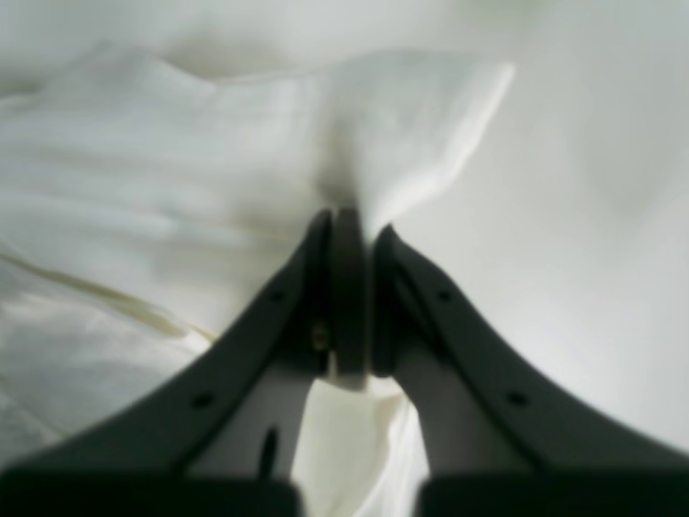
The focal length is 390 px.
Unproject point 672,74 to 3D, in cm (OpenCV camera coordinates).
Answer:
(18.6, -10.4, 21.2)

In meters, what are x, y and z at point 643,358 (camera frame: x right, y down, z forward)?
(0.171, 0.057, 0.215)

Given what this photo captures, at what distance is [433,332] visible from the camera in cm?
7.5

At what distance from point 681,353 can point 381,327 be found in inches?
8.61

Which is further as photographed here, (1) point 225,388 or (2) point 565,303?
(2) point 565,303

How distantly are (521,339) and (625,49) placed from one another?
6.93 inches

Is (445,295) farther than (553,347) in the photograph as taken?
No

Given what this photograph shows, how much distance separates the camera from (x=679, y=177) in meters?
0.21

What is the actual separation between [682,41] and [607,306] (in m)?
0.16

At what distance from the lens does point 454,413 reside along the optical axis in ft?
0.22

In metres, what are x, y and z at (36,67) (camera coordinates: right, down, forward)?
(-0.183, -0.114, 0.241)

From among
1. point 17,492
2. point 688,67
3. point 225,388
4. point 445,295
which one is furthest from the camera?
point 688,67

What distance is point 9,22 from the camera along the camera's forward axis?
24.4cm

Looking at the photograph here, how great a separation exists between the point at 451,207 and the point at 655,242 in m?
0.12

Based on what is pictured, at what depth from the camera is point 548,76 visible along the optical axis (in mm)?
217

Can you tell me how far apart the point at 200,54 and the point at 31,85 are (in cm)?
10.6

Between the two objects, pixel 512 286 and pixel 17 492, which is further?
pixel 512 286

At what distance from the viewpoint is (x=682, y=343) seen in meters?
0.21

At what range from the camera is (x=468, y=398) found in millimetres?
60

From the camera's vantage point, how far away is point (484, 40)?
0.716ft

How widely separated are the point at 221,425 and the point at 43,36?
11.50 inches

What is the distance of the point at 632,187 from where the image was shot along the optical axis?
0.21 m

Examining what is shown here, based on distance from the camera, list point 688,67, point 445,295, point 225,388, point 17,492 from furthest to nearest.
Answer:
point 688,67 → point 445,295 → point 225,388 → point 17,492
